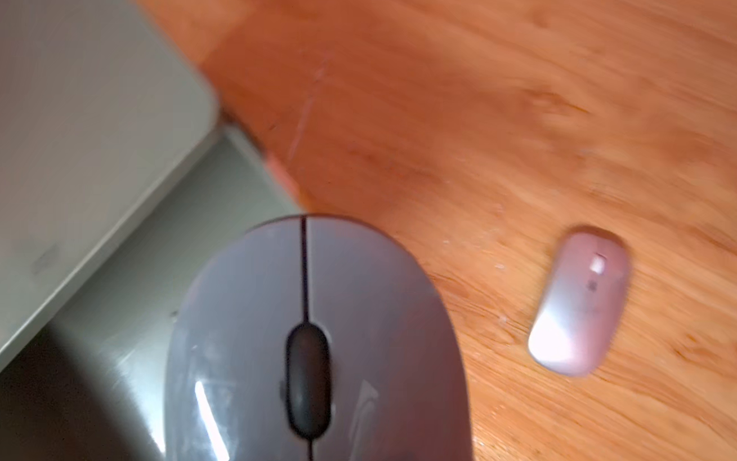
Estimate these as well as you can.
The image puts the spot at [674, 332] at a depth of 33.8 centimeters.
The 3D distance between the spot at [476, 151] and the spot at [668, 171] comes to 15.5 centimeters.
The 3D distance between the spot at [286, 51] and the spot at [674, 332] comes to 42.2 centimeters.
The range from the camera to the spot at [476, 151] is 36.9 centimeters.
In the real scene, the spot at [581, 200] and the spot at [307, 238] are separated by 34.5 centimeters, point to point.
